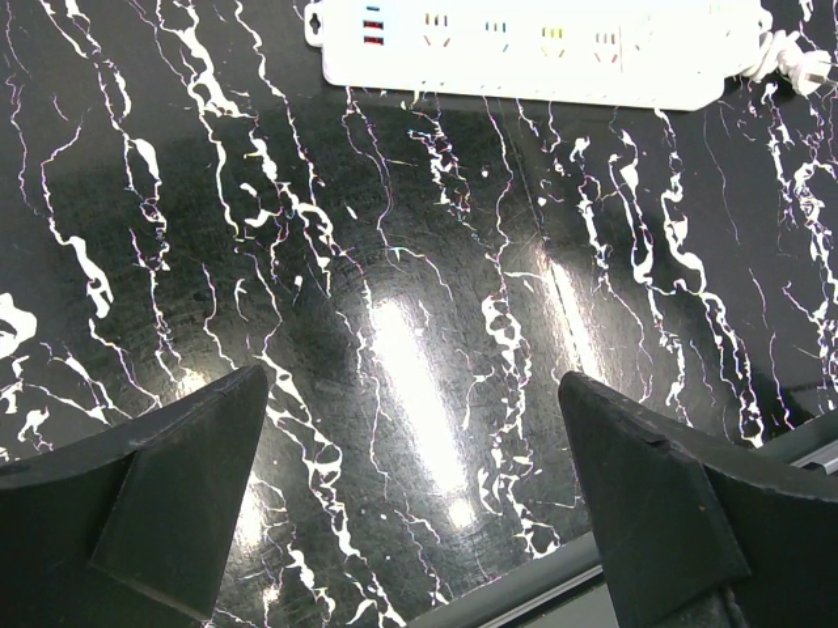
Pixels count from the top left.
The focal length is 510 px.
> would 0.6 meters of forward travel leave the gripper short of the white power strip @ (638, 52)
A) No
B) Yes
A)
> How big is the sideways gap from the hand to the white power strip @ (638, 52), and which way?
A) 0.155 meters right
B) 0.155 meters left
A)
